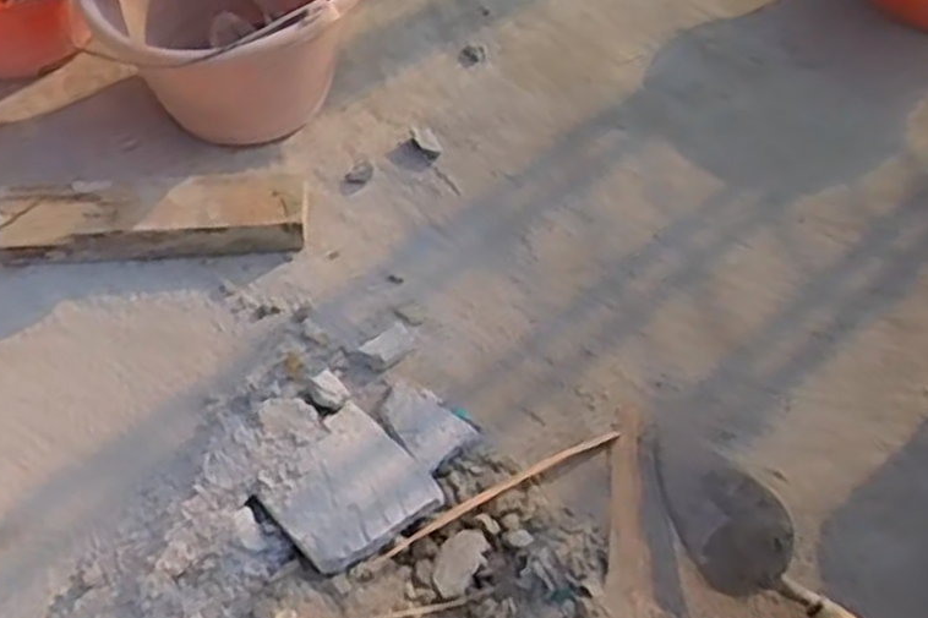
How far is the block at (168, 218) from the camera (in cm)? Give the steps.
Edges: (0, 227), (308, 210)
Physical size ≈ 27.5 cm
Size in the image = √((308 − 0)² + (227 − 210)²) = 308 px
Focal length ≈ 970 px
Distance = focal length × physical size / size in the image = 970 × 27.5 / 308 = 86.6 cm
